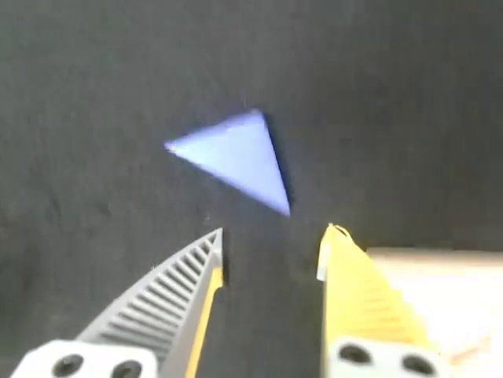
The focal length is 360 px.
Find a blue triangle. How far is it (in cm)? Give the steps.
Pixel: (233, 161)
Edge pixels: (225, 182), (263, 113)
Apparent size = √((263 - 225)² + (182 - 113)²) = 79 px
Real size ≈ 3.6 cm
Depth = focal length × real size / apparent size = 360 × 3.6 / 79 = 16.4 cm
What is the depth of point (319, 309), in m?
0.192
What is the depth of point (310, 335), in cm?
19.7
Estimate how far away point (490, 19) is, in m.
0.146
